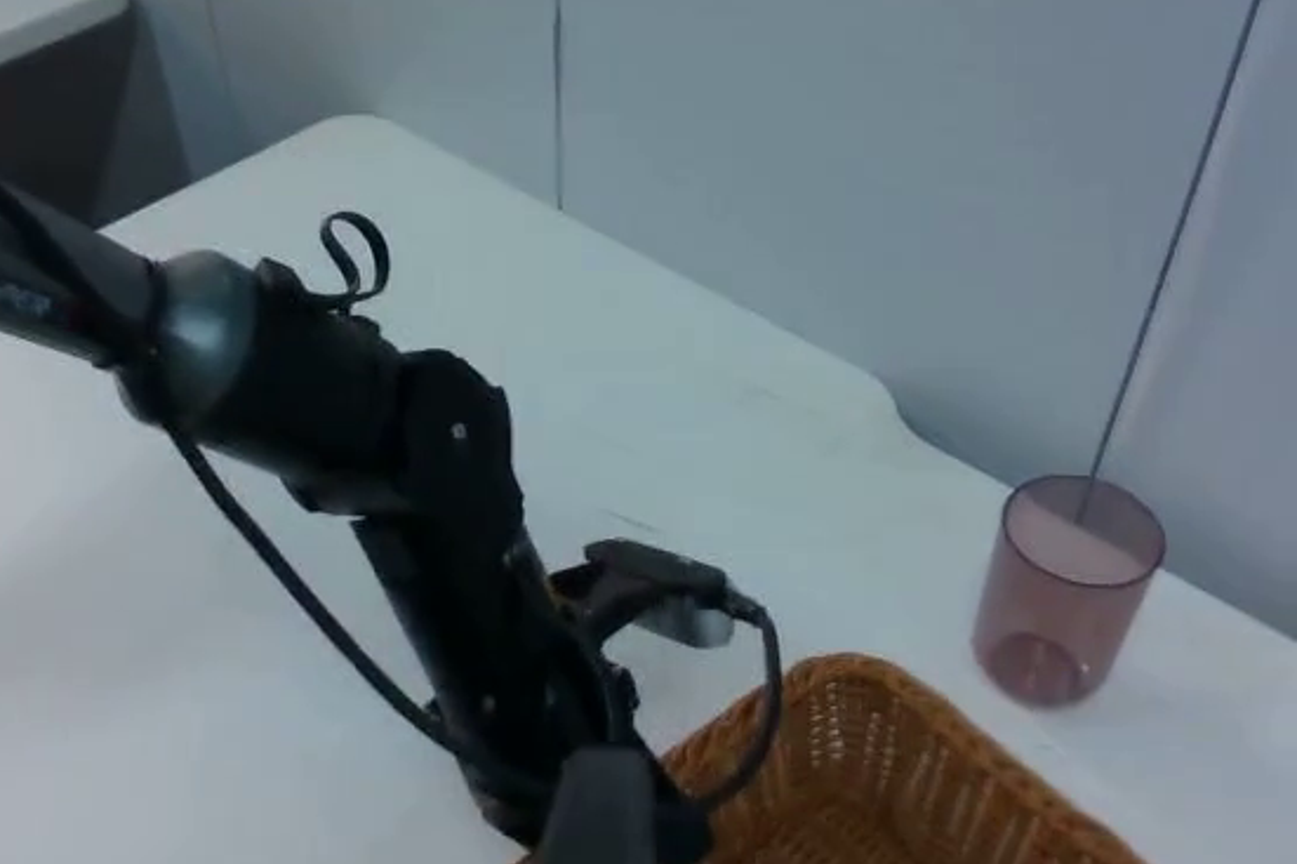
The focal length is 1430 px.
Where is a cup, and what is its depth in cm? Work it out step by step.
Location: (1062, 589)
Edge pixels: (1007, 692), (1106, 484)
Apparent size = √((1106 − 1007)² + (692 − 484)²) = 230 px
Actual size ≈ 11.0 cm
Distance = focal length × actual size ÷ apparent size = 1430 × 11.0 ÷ 230 = 68.4 cm
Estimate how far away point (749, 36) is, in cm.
81.8
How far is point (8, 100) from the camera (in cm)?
145.4
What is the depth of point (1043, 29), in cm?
68.5
